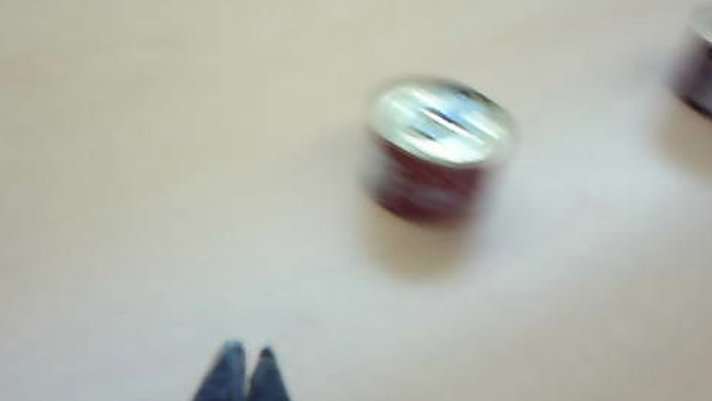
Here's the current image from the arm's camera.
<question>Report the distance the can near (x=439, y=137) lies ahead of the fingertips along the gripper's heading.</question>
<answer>6 in.</answer>
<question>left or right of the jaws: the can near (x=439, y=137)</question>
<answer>Right.</answer>
